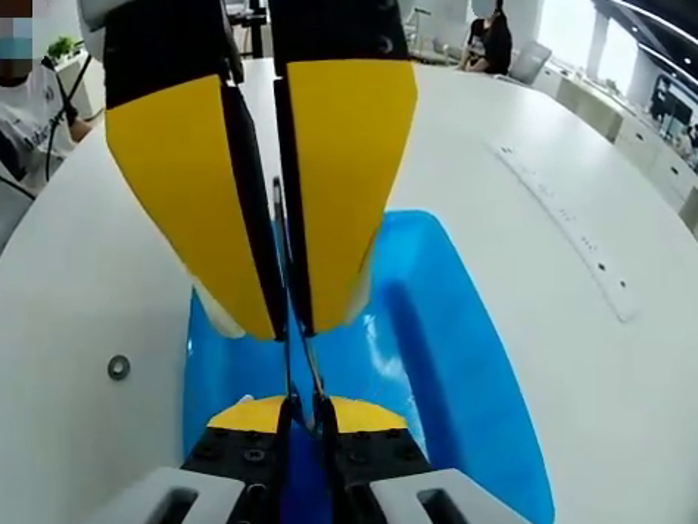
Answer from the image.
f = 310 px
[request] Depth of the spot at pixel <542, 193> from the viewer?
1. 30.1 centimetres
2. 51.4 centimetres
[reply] 1. 30.1 centimetres
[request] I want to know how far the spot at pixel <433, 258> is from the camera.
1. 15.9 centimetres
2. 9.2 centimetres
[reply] 1. 15.9 centimetres
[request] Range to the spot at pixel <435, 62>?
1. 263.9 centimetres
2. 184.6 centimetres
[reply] 1. 263.9 centimetres
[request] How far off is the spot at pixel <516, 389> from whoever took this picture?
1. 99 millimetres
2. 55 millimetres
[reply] 1. 99 millimetres
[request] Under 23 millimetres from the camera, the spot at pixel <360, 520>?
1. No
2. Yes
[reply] 1. No
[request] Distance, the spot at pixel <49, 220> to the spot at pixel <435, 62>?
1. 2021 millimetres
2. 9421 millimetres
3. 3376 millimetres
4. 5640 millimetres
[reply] 3. 3376 millimetres
